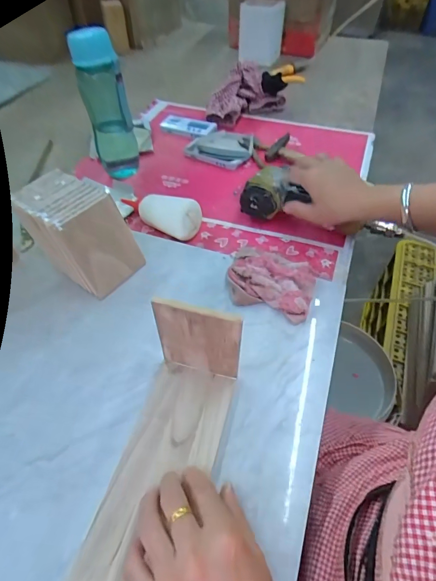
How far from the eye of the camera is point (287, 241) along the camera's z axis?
0.561 meters

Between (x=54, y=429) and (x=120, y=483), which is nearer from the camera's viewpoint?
(x=120, y=483)

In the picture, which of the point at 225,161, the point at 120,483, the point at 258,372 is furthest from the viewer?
the point at 225,161

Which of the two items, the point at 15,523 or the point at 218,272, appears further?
the point at 218,272

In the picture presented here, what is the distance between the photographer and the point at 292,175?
1.676 ft

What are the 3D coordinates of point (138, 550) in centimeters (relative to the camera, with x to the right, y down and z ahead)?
(-5.9, 19.2, 25.5)

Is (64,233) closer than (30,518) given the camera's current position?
No

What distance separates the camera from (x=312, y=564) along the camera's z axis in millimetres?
310

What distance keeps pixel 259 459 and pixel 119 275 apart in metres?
0.294

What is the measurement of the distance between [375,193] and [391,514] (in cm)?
34.7

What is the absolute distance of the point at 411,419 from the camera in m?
0.716

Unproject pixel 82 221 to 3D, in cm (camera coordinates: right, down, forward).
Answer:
(-16.7, -8.5, 42.7)

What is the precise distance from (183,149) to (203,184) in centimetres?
13.8

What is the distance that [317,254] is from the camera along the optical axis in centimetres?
54.0

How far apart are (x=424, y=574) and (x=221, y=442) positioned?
0.215 m

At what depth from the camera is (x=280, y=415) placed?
371 mm

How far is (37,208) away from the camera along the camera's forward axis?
0.431 meters

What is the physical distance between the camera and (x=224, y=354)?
0.357 meters

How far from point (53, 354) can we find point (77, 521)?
7.35 inches

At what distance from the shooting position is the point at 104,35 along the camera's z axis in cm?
51.3

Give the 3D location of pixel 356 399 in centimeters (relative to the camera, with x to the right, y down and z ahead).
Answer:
(30.8, 24.3, 77.2)

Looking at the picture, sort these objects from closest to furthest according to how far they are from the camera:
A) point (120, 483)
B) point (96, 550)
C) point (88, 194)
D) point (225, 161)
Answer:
point (96, 550) < point (120, 483) < point (88, 194) < point (225, 161)

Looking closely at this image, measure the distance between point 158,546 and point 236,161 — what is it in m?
0.654
